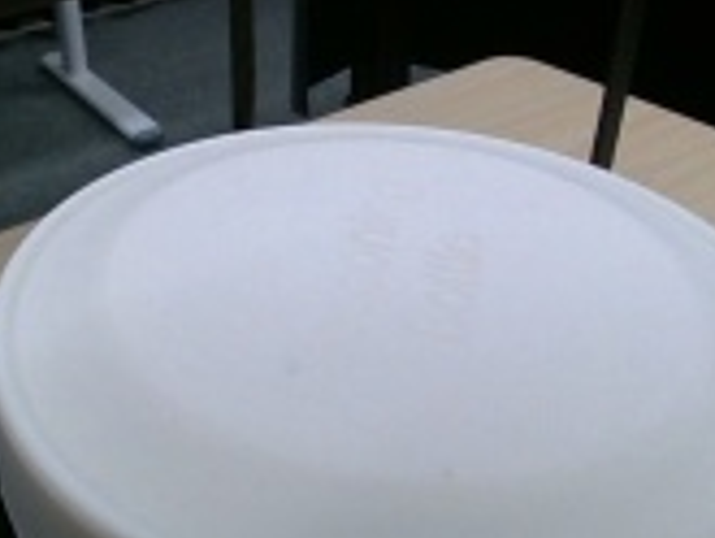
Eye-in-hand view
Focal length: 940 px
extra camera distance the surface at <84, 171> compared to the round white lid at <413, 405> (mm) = 1726
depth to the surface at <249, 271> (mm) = 76
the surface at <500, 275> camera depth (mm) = 79
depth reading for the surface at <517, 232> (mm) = 84
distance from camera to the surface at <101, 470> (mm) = 59
